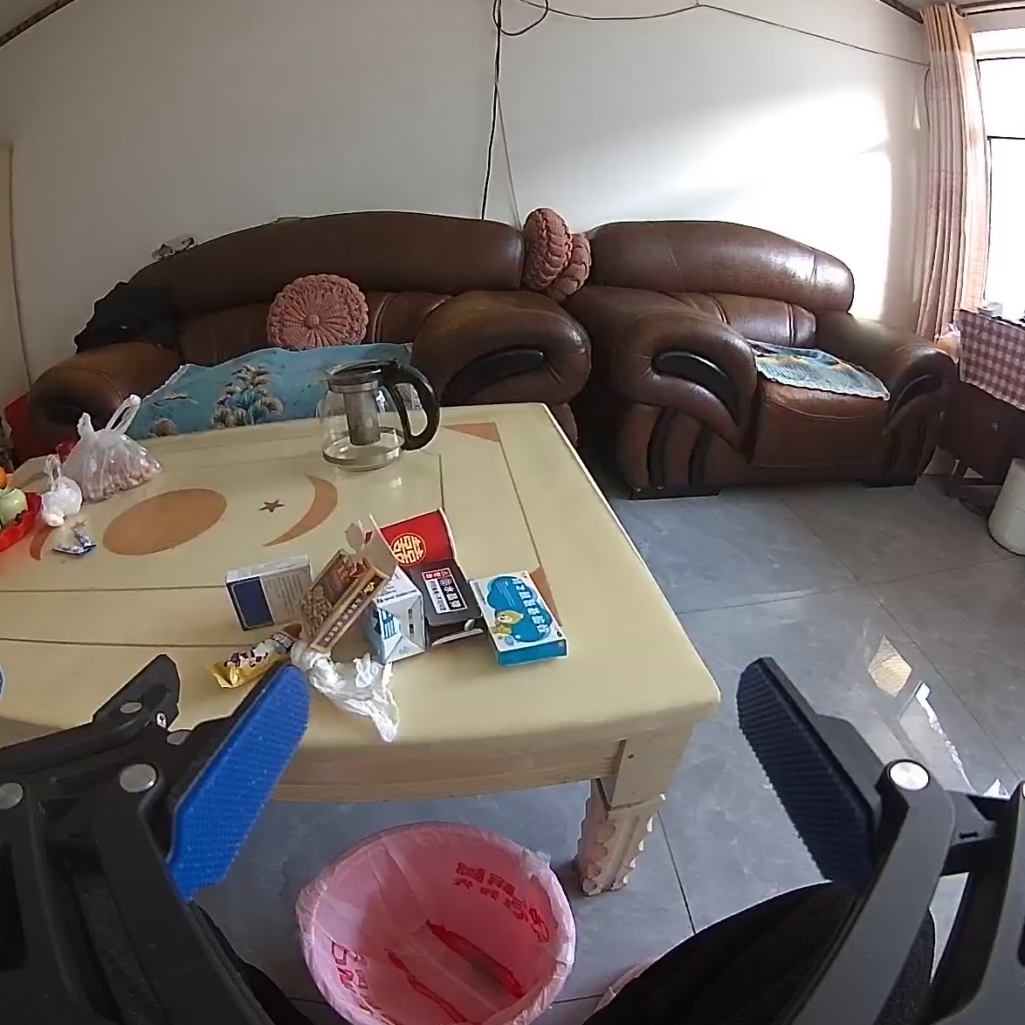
the blue-and-white small box at (x=525, y=631) real width:
5.9 centimetres
farther from camera (the blue-and-white small box at (x=525, y=631) vs the pink bag at (x=437, y=934)):
The pink bag
